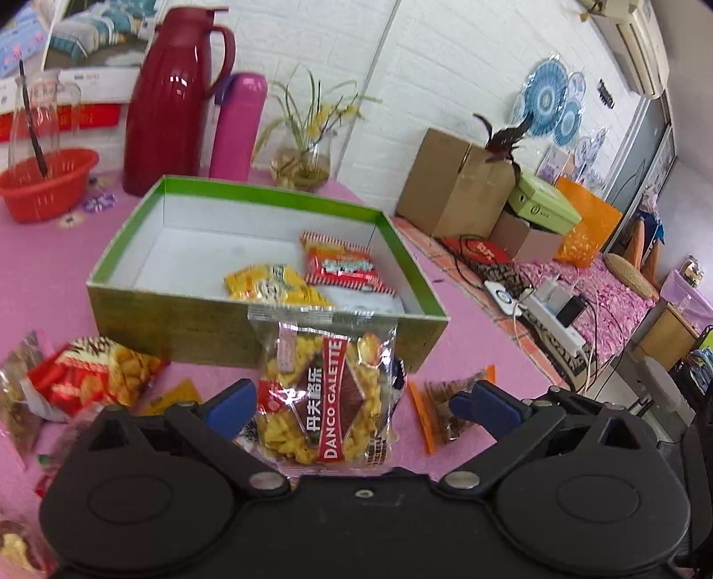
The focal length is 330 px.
Which sits further from the lens, pixel (321, 457) or pixel (186, 255)?
Answer:
Pixel (186, 255).
Estimate depth: pixel (350, 327).
Answer:
About 214 mm.
is the camera less than 3000 mm away from pixel (624, 295)
Answer:
Yes.
